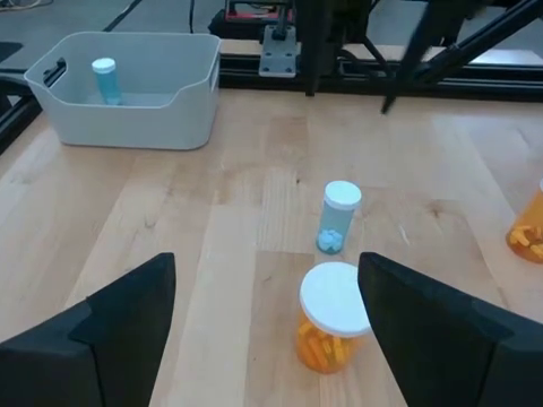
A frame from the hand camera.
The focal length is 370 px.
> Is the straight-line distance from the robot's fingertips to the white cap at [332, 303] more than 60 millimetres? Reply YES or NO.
YES
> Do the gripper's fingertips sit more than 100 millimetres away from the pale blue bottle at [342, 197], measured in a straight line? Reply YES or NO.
YES
